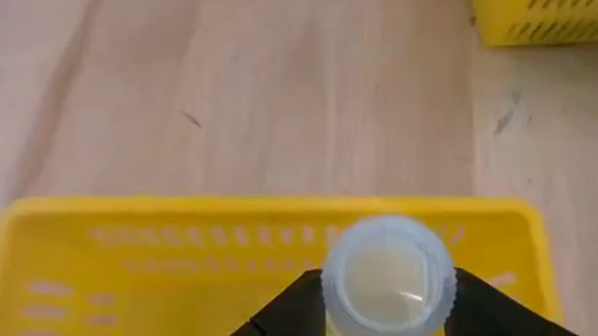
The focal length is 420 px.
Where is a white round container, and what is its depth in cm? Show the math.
Pixel: (388, 284)
Edges: (322, 287), (456, 287)
Size in pixels = 456 - 322 = 134 px
True size ~ 3.0 cm
Distance = focal length * true size / size in pixels = 420 * 3.0 / 134 = 9.4 cm
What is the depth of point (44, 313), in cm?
11.5
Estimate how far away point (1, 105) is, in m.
0.18
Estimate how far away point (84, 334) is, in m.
0.13
